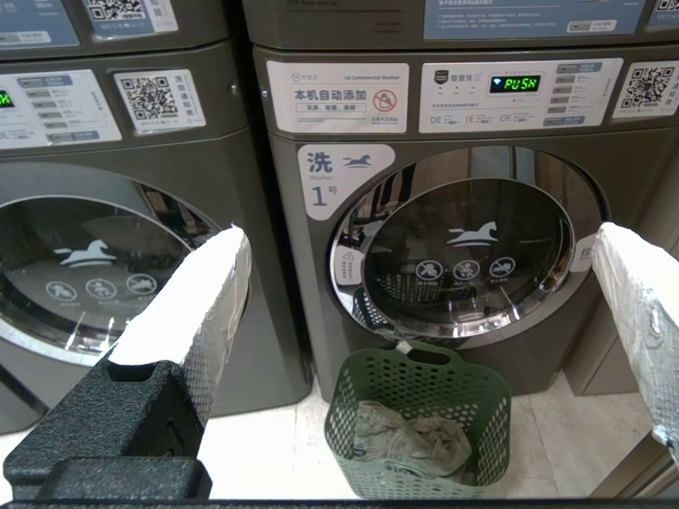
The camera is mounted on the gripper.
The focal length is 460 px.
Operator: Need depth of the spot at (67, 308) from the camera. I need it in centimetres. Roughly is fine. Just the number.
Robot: 98
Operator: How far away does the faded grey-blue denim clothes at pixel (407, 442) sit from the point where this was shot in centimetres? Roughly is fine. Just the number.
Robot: 113
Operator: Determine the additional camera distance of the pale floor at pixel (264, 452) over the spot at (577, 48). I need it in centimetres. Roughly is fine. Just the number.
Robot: 66
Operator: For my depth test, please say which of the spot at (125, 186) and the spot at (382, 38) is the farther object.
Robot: spot at (125, 186)
